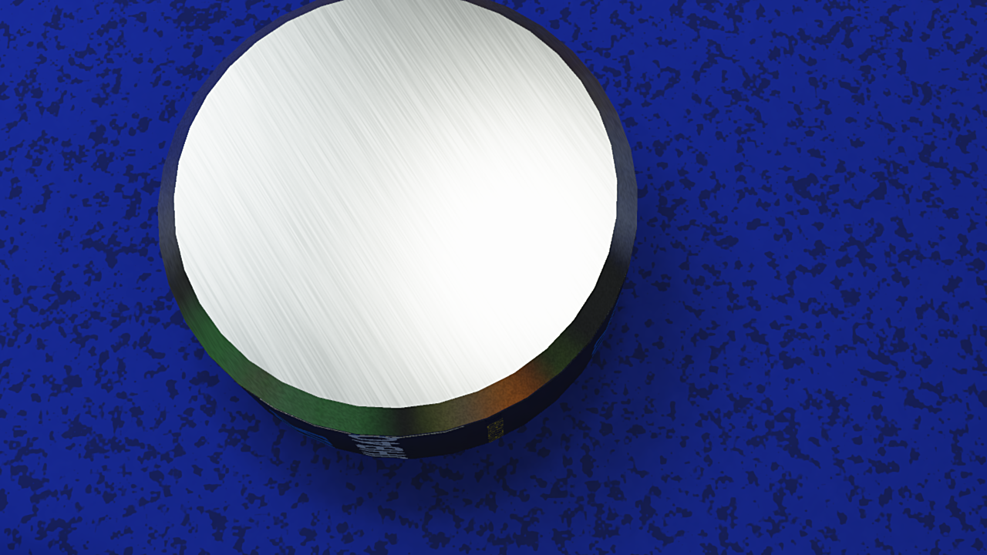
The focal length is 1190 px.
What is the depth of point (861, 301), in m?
0.24
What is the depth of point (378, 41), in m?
0.21
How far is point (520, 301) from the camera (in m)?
0.20
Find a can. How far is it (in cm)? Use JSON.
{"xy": [399, 221], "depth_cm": 20.5}
